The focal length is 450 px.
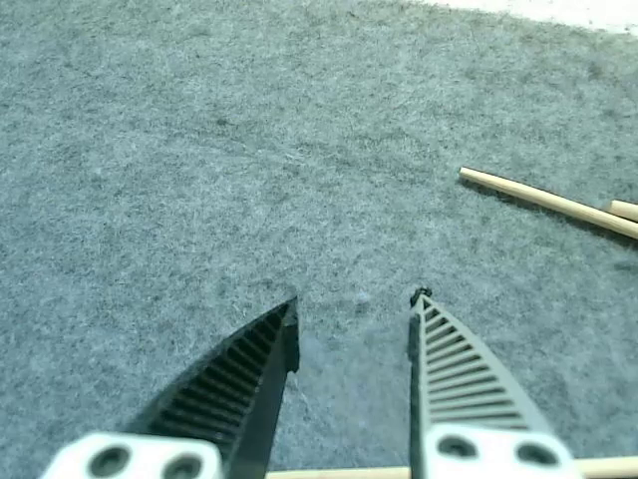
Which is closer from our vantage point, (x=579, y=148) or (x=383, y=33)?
(x=579, y=148)

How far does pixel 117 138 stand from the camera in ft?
0.716

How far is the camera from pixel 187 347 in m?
0.172

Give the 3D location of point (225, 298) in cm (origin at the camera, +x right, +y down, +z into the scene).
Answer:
(-3.7, 2.4, 17.9)

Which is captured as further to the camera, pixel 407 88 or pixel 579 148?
pixel 407 88

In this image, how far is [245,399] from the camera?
0.094 metres

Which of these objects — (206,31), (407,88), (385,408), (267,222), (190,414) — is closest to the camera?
(190,414)

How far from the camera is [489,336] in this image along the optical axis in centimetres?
16.3

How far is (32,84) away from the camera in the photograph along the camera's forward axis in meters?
0.239

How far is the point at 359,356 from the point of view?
164 millimetres

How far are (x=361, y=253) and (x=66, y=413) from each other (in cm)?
12.5

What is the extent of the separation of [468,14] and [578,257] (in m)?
0.137

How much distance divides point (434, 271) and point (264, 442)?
0.100 m

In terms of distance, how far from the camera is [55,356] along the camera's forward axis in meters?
0.176

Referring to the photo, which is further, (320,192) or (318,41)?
(318,41)

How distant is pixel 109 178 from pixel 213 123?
5.5 centimetres

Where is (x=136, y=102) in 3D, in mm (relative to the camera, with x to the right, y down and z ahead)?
(-92, -68, 227)

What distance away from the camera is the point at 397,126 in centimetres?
20.5

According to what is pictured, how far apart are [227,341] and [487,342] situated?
0.097 metres

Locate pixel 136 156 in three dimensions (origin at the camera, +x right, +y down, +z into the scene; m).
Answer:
(-0.086, -0.039, 0.213)

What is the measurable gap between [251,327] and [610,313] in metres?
0.130

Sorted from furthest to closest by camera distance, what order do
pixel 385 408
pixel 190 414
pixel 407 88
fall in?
pixel 407 88 > pixel 385 408 > pixel 190 414

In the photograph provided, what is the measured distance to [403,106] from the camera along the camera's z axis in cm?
21.0
